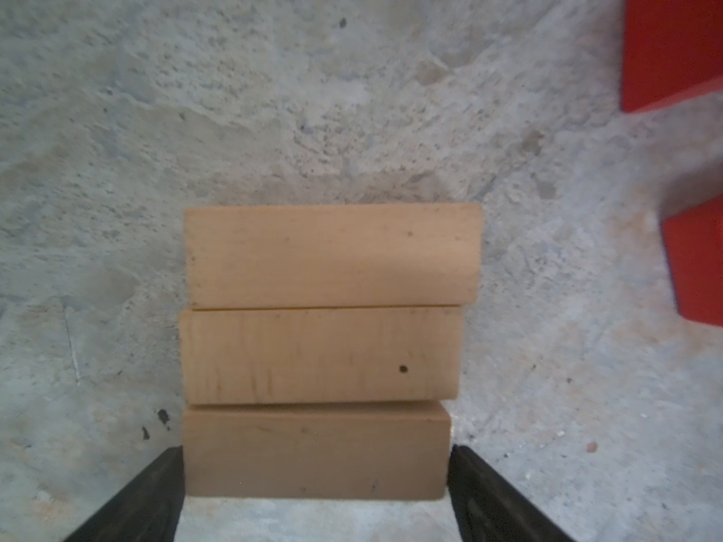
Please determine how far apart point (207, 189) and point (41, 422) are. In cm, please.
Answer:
9 cm
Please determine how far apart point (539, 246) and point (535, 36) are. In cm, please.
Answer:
5 cm
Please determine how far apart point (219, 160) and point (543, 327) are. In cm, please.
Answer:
11 cm
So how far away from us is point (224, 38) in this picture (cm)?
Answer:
8 cm
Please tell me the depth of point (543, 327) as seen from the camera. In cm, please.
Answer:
10 cm
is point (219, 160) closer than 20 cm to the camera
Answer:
yep
